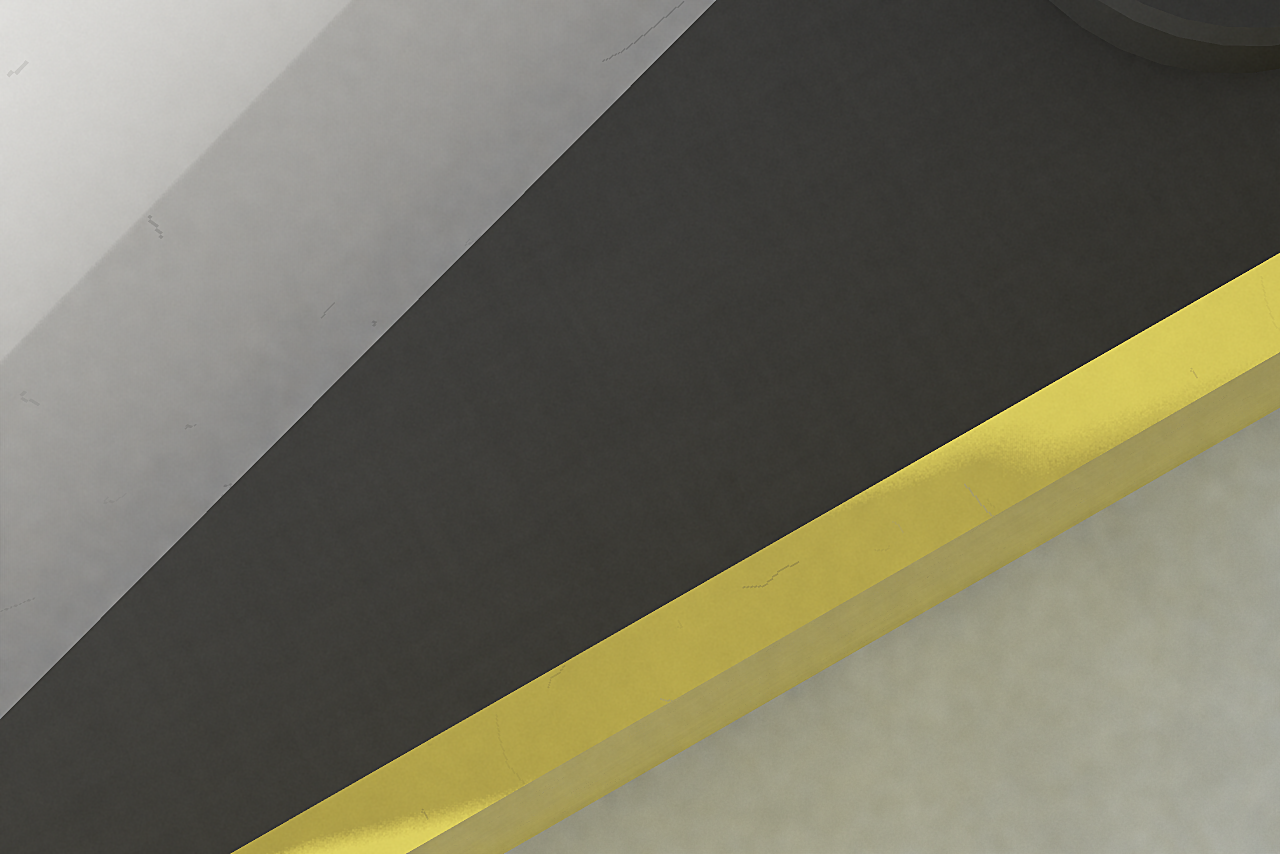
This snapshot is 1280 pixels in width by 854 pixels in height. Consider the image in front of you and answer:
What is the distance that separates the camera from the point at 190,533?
705mm

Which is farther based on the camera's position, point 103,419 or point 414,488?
point 414,488

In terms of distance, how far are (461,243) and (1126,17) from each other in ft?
1.559

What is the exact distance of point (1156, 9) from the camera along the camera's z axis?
67.9 cm

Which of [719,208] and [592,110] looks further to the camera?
[719,208]

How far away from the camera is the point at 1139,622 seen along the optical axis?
1.306 m

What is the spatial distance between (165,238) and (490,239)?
496mm

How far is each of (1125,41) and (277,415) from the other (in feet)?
1.642

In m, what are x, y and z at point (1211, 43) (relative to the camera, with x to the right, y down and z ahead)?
(0.156, -0.105, 0.681)

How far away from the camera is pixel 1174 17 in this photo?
0.678m

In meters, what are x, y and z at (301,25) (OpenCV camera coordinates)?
(-0.029, -0.034, 0.212)

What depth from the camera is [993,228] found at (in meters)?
0.708

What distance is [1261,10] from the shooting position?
26.66 inches

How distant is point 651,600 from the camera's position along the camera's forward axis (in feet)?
2.288

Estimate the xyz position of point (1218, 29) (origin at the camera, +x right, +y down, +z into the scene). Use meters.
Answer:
(0.158, -0.108, 0.678)

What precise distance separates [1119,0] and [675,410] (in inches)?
6.56

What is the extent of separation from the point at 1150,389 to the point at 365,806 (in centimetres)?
20.6

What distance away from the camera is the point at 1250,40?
679 mm

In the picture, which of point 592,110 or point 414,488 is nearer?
point 592,110

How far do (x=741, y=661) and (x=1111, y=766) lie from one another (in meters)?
0.764

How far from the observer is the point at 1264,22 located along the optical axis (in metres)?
0.677
